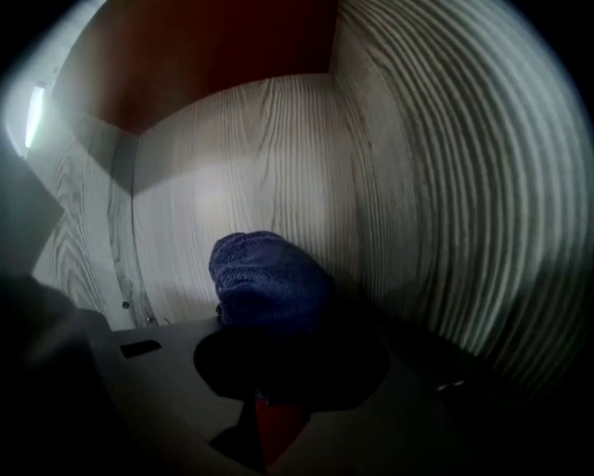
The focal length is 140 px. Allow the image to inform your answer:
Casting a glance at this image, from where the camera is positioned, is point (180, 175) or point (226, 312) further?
point (180, 175)

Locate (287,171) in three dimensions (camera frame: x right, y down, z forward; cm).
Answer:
(-0.7, -4.7, 9.6)

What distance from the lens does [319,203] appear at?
0.097 m

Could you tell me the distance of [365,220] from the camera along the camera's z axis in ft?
0.286

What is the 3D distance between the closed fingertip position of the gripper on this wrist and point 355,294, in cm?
6.0

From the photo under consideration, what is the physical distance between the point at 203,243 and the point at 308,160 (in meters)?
0.107

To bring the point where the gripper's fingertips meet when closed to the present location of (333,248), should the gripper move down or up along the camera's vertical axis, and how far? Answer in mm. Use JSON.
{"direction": "up", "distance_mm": 44}

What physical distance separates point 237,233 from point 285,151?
7.2 cm

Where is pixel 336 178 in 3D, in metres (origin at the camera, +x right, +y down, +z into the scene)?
(0.028, -0.041, 0.094)

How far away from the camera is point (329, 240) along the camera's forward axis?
0.324 feet

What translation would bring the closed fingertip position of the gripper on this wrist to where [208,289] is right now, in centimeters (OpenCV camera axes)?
(-7.3, -0.4, 0.4)

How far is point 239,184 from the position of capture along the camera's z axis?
3.92 inches

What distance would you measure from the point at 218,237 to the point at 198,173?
0.060m

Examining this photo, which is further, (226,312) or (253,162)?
(253,162)

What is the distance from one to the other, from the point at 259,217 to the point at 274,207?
1.3cm

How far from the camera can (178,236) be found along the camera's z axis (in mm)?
108

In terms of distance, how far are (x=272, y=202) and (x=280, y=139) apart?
4.9 centimetres

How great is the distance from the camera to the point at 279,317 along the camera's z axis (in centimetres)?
8.2

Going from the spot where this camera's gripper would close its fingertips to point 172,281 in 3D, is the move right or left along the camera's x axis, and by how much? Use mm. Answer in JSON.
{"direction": "left", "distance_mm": 123}

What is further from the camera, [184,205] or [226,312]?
[184,205]

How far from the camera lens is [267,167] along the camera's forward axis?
0.097 metres

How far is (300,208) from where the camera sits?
98 mm

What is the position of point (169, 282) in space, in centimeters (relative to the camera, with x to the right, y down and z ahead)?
(-13.5, 4.9, 11.4)

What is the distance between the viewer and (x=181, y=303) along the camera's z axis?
116 millimetres

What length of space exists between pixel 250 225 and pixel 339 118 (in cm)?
10.8
